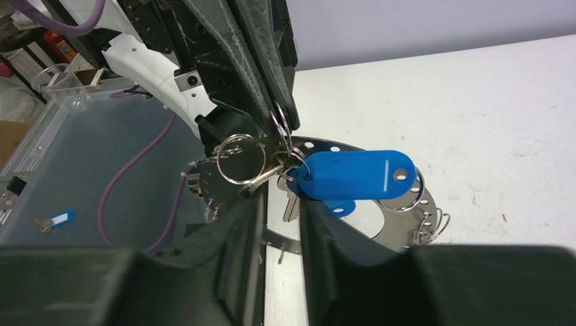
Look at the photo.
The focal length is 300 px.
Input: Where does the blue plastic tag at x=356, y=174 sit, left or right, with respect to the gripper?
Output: right
